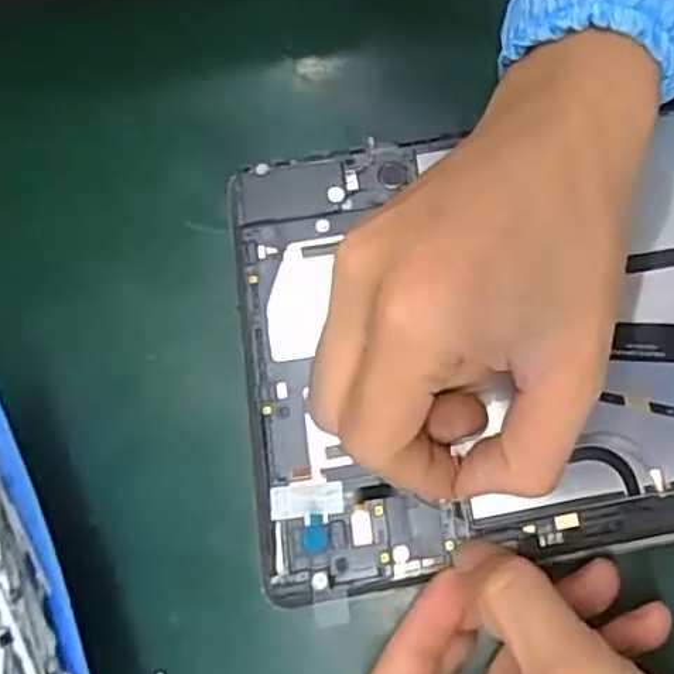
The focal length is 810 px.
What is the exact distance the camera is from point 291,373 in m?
0.290

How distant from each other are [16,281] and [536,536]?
0.220 m

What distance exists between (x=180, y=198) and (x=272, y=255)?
0.198 ft

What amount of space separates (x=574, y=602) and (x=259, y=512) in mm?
105

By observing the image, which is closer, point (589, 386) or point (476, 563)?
point (589, 386)

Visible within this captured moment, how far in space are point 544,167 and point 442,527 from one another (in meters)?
0.124

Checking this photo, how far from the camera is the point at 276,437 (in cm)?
28.7

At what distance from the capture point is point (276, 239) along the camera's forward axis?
29.9 centimetres

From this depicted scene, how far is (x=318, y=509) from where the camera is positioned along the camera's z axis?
0.278 meters

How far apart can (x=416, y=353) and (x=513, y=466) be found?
0.177 ft

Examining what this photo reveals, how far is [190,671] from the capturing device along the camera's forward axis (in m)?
0.302

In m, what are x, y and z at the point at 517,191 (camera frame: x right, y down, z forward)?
(0.050, -0.040, 0.213)

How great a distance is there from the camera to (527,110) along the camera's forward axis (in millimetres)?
232

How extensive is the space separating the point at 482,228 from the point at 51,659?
189 mm

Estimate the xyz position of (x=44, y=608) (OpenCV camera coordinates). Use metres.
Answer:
(-0.087, 0.081, 0.286)

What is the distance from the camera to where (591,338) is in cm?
22.4

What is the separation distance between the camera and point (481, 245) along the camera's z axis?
0.208 metres

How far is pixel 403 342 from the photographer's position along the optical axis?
20.7cm

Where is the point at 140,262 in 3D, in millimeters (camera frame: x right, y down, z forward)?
(-74, -32, 334)
